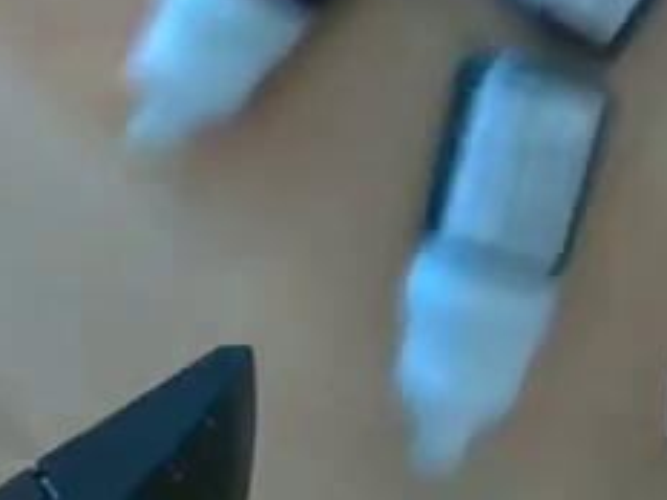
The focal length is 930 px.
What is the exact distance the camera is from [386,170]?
0.124 metres

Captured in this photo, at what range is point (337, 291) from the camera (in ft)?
0.418

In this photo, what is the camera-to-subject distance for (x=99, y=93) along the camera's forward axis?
0.450ft

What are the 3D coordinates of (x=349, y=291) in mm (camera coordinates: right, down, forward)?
(2, 6, 127)

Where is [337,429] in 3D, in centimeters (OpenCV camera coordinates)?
(0.1, 2.5, 12.9)

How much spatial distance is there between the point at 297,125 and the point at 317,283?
2.2 cm

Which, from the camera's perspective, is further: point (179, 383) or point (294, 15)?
point (294, 15)

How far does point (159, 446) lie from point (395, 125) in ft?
0.193

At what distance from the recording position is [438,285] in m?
0.111

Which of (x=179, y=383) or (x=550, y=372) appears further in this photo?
(x=550, y=372)

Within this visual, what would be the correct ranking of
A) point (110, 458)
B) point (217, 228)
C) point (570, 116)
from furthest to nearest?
point (217, 228) > point (570, 116) > point (110, 458)

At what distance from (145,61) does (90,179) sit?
23 millimetres

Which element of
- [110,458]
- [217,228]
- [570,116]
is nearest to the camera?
[110,458]

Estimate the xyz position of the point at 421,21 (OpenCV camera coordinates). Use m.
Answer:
(0.011, -0.030, 0.120)

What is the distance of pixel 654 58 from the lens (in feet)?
0.364

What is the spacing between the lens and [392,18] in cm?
12.2

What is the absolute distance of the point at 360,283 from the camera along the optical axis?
0.414 feet

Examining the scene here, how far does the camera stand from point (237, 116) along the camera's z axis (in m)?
0.130

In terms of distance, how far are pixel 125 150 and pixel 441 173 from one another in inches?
1.90

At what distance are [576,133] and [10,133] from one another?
0.277 ft

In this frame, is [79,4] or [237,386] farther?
[79,4]

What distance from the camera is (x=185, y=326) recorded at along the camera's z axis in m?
0.136
